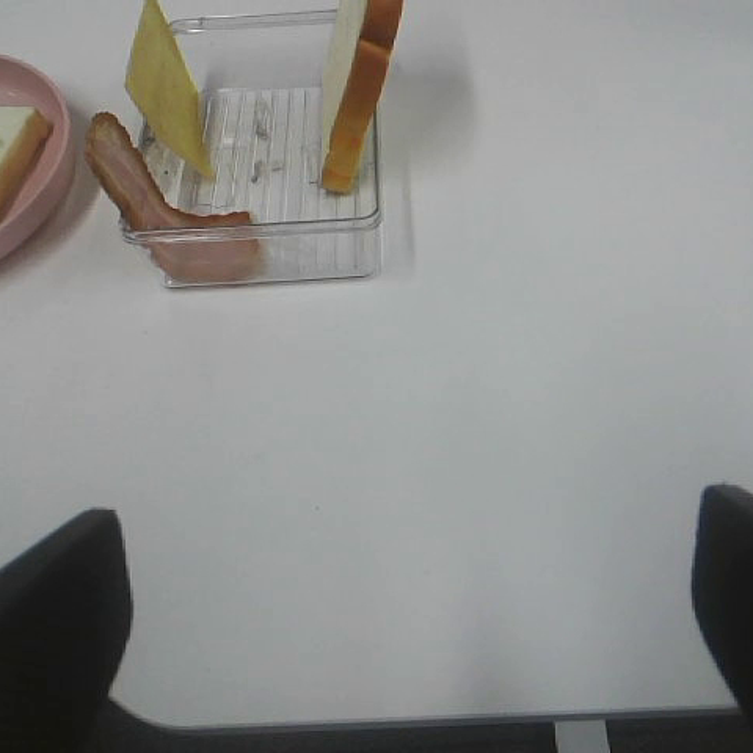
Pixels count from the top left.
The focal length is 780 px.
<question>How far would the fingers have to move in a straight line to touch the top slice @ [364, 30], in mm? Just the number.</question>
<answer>331</answer>
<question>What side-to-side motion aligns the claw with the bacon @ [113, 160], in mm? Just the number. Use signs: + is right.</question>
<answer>-134</answer>
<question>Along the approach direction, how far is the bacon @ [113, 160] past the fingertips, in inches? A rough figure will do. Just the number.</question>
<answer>12</answer>
